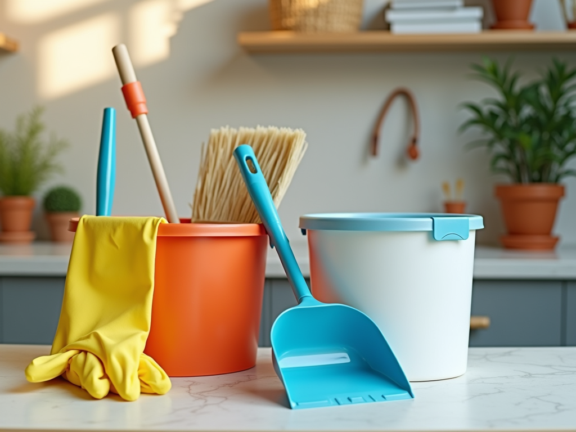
Which one is less deep in the scene, the orange bucket at (207, 296) or the broom at (228, 178)? Answer: The orange bucket.
Where along the depth axis is the yellow rubber glove at (106, 311), counting from the camera? Measure in feet. Answer: Around 4.4 feet.
Is the white bucket at (402, 280) more than 2 feet from where the picture was taken? Answer: Yes.
